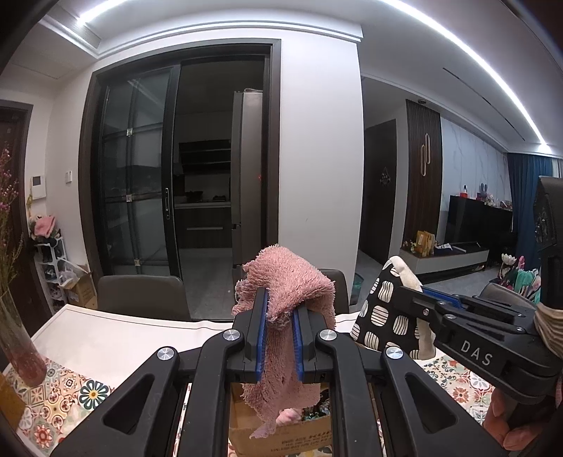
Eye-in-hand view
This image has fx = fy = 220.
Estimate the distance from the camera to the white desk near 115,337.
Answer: approximately 0.45 m
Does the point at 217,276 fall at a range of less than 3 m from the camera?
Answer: yes
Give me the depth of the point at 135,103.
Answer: approximately 1.11 m
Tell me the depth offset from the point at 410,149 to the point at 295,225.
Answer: approximately -0.70 m
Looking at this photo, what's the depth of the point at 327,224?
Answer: approximately 1.44 m
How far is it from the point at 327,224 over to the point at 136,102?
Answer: approximately 1.71 m
